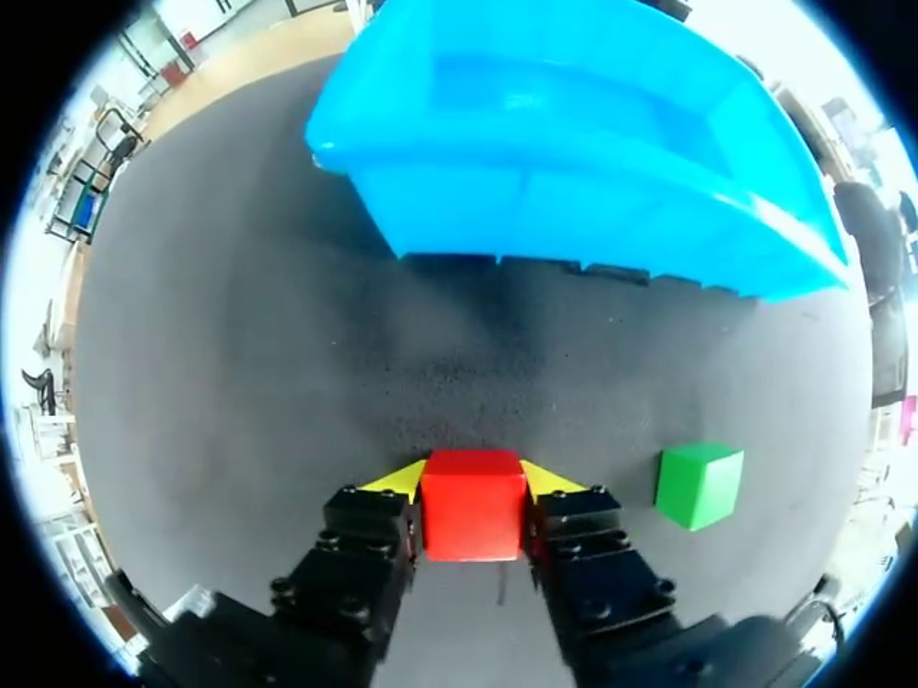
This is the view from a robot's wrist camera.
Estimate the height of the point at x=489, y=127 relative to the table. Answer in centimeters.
approx. 7.2 centimeters
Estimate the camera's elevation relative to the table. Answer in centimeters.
approx. 10.9 centimeters
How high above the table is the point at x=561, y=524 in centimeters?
approx. 4.1 centimeters
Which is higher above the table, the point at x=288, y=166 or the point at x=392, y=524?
the point at x=392, y=524
